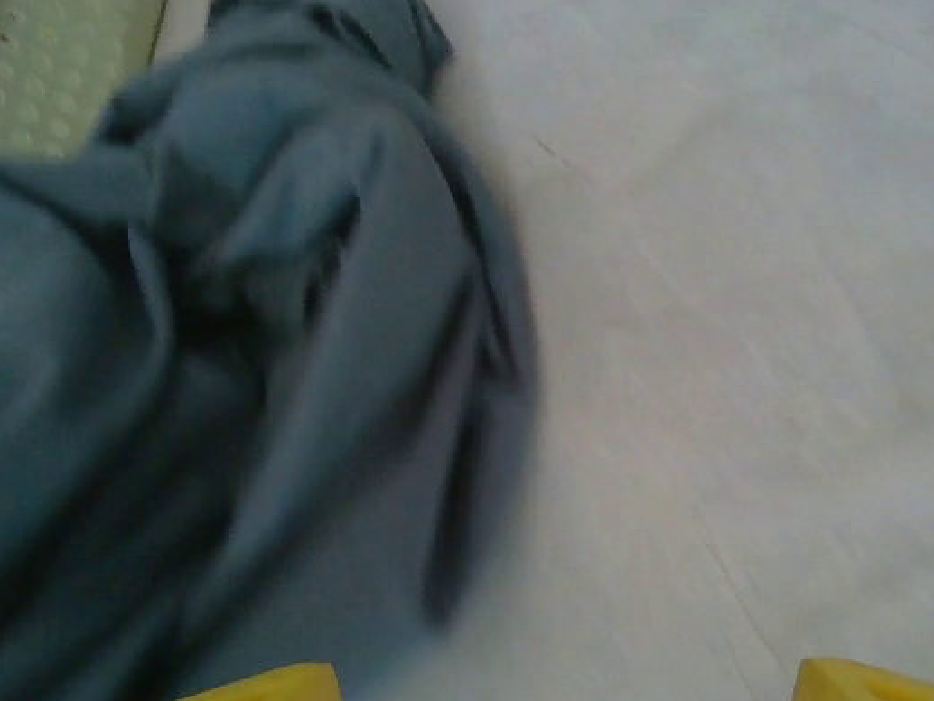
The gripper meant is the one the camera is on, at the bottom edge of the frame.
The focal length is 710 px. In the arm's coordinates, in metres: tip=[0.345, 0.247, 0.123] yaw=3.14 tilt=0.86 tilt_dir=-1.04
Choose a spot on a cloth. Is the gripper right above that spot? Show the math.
Cloth: at (259, 336)
Where the gripper would land: (777, 655)
Offset right in the image ≈ -0.156 m
Offset up in the image ≈ 0.105 m
Image right, in the arm's axes = (cos(yaw), sin(yaw)) = (cos(3.14), sin(3.14)) = (-1.000, 0.002)
Image up, in the arm's axes = (-sin(yaw), cos(yaw)) = (-0.002, -1.000)
Move = offset right × image right + offset up × image up = -0.156 × (-1.000, 0.002) + 0.105 × (-0.002, -1.000) = (0.156, -0.105) m
Goal = tip + move = (0.345, 0.247) + (0.156, -0.105) = (0.501, 0.142) m
Length of the move = √(0.156² + (-0.105)²) = 0.188 m
Lined up (within 0.02 m)? 0.188 ≥ 0.02, so no
